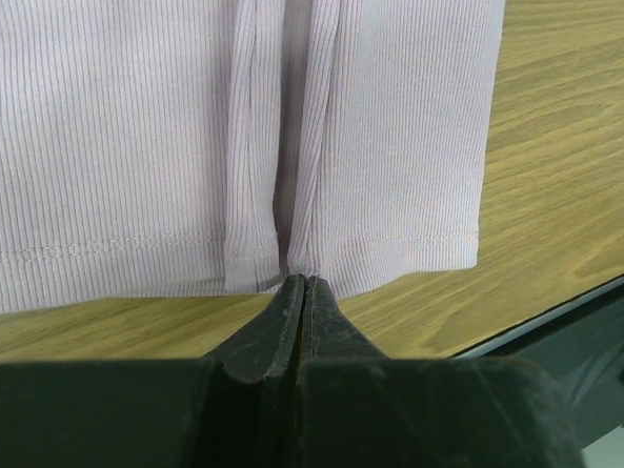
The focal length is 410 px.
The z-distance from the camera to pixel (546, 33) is 18 cm.
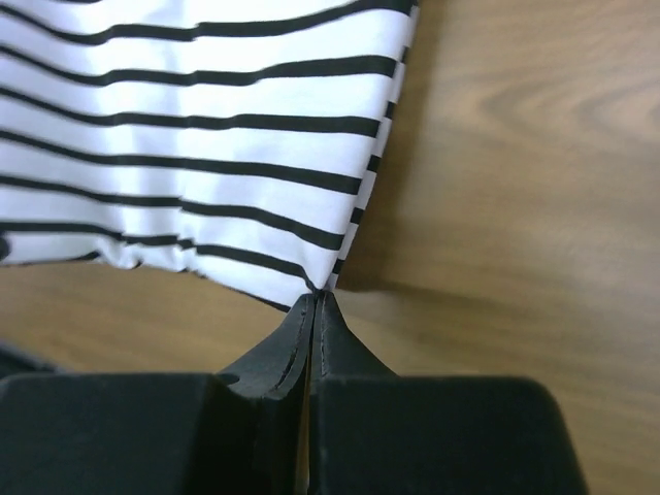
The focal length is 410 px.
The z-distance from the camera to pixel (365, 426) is 3 cm.
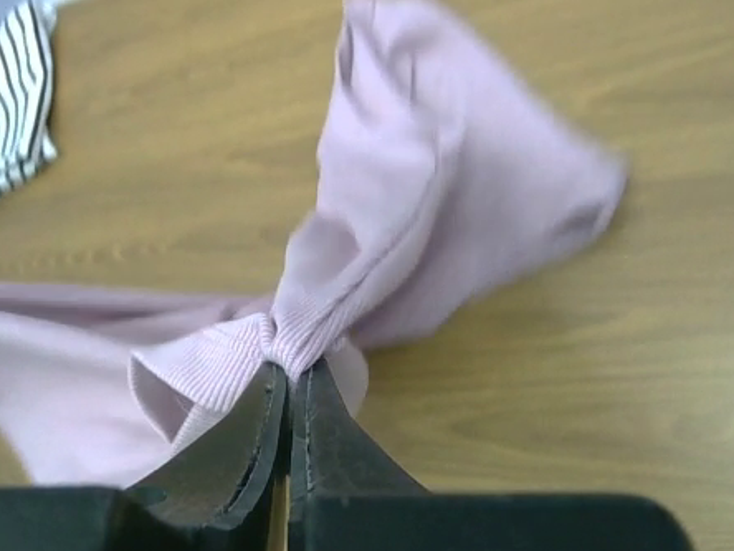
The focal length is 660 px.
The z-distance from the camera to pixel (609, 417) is 38 cm.
